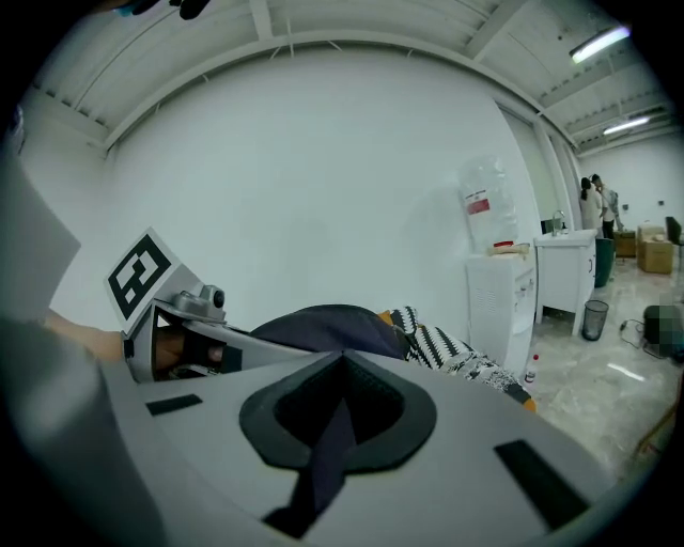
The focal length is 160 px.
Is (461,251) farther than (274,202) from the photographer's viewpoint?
Yes

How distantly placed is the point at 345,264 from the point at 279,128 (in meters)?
0.88

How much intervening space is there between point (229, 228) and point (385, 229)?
82.1 cm

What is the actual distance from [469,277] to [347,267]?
2.337 feet

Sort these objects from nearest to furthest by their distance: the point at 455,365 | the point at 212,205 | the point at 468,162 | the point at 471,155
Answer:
the point at 455,365
the point at 468,162
the point at 212,205
the point at 471,155

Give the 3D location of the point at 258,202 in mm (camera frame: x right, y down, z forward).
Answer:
(-444, -362, 738)

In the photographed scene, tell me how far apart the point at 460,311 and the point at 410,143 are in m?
1.06

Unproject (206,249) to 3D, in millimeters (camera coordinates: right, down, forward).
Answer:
(-757, -128, 729)

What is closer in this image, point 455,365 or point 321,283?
point 455,365

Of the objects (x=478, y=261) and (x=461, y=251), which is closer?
(x=478, y=261)

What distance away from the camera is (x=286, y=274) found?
30.46 inches

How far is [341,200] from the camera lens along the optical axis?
2.528ft

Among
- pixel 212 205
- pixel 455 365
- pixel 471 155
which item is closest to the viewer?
pixel 455 365

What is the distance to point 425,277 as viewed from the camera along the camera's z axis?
830 millimetres

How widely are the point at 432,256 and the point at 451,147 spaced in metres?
0.78

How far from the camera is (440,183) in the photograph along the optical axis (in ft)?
2.64

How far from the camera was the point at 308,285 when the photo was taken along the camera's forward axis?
78.5 centimetres

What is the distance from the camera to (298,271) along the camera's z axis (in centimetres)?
77.8

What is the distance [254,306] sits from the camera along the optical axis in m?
0.77

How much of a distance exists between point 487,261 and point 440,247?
0.860 ft

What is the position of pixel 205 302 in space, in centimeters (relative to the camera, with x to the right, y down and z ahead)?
(-12.0, 2.6, 11.3)

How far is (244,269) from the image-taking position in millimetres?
755

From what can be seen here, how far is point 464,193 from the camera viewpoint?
72.2 cm
